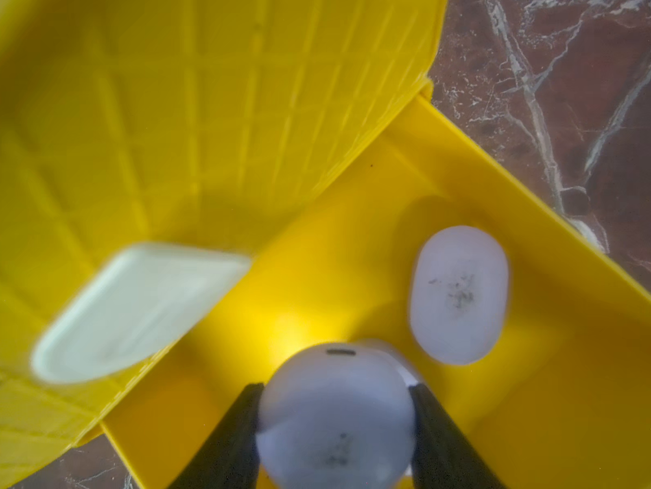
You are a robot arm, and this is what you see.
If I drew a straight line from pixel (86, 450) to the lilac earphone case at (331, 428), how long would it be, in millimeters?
369
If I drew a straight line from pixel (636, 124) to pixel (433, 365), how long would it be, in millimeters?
231
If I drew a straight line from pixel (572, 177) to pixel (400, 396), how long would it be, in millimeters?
227
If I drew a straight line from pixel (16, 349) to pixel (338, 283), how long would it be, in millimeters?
122
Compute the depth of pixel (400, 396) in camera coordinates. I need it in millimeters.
80
